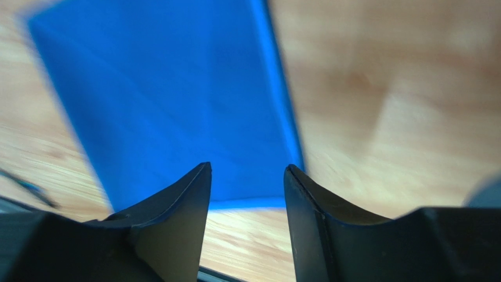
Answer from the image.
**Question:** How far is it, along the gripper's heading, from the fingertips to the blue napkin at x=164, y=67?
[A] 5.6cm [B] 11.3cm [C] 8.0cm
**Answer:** [B]

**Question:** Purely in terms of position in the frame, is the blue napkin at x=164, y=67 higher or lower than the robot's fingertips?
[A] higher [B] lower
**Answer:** [A]

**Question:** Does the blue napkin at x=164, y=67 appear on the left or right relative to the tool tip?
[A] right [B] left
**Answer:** [B]

